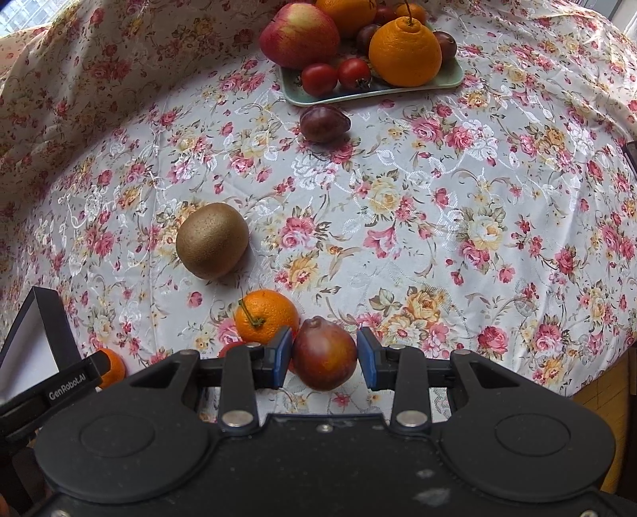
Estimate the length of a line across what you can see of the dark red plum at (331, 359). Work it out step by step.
Real span ≈ 3.0 cm
Opposite edges: (293, 342), (354, 370)
Span in the image = √((354 - 293)² + (370 - 342)²) = 67 px
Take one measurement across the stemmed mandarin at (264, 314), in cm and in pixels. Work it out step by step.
Real span ≈ 4.3 cm
Opposite edges: (235, 327), (293, 303)
Span in the image = √((293 - 235)² + (327 - 303)²) = 63 px
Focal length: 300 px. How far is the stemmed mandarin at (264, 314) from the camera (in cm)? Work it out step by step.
Depth = focal length × real span / span in the image = 300 × 4.3 / 63 = 20.5 cm
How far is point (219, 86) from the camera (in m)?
0.278
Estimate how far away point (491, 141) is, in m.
0.227
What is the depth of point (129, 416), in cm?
5.0
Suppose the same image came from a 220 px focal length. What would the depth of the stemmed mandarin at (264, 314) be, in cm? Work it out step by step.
Depth = focal length × real span / span in the image = 220 × 4.3 / 63 = 15.0 cm
